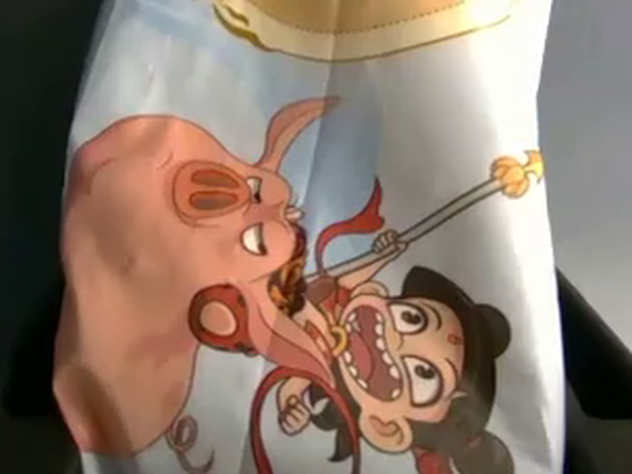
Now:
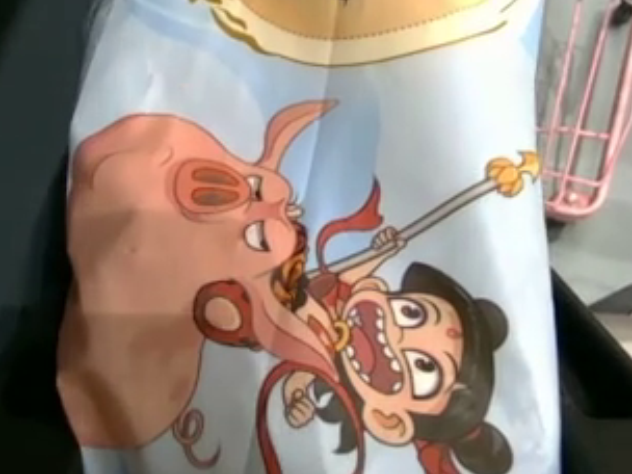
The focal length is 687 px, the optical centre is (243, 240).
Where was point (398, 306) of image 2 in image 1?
moved
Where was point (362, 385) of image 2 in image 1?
moved
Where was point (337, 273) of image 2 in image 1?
moved
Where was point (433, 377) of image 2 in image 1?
moved
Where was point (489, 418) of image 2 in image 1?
moved
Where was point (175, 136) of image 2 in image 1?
moved
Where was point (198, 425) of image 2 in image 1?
moved
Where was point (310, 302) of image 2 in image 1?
moved
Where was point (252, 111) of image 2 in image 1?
moved
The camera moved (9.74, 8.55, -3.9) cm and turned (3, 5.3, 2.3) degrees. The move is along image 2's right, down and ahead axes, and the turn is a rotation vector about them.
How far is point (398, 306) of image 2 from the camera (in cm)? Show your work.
Match in image 1: it moved, so can't triangulate
Estimated depth ≈ 9.6 cm
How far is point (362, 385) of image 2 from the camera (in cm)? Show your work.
Match in image 1: it moved, so can't triangulate
Estimated depth ≈ 9.2 cm
